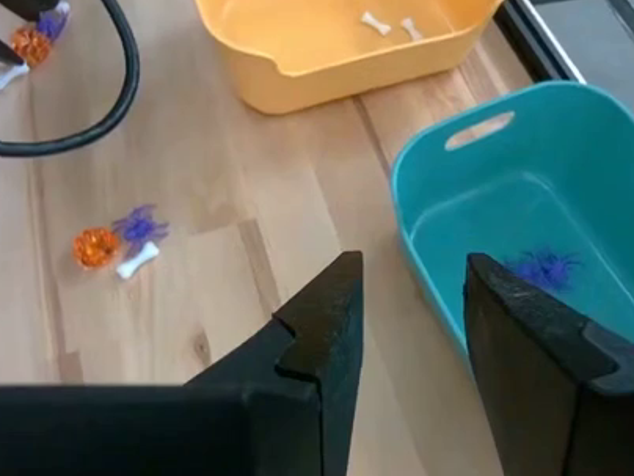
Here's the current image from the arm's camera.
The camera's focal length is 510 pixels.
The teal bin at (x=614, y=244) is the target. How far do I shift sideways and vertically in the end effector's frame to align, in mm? right by 138 mm and down by 82 mm
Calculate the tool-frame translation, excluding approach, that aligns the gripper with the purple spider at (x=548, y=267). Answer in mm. right by 97 mm and down by 95 mm
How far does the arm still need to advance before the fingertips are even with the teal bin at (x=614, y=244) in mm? ~187 mm
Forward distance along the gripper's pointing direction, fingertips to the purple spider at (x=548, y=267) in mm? ~182 mm
